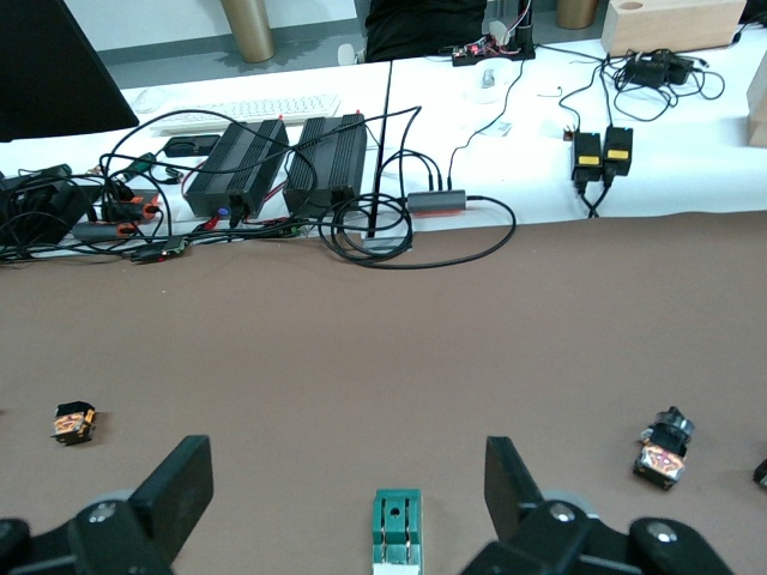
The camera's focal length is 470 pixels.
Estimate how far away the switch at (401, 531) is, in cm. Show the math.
Actual size ≈ 4.2 cm
Edge pixels: (373, 531), (421, 531)
Size in the image = 421 − 373 = 48 px
Distance from the camera = focal length × actual size ÷ size in the image = 470 × 4.2 ÷ 48 = 41.1 cm
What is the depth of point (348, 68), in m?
1.209
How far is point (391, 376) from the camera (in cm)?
56.6
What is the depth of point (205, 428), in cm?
55.1
